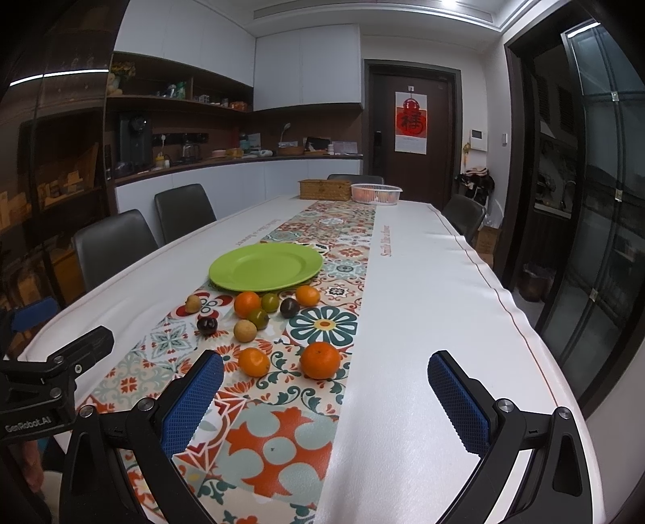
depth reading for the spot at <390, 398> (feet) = 0.7
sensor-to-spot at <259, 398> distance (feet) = 0.7
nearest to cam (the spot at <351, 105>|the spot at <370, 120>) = spot at <351, 105>
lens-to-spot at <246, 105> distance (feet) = 6.2
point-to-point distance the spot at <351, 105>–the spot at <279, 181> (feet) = 3.2
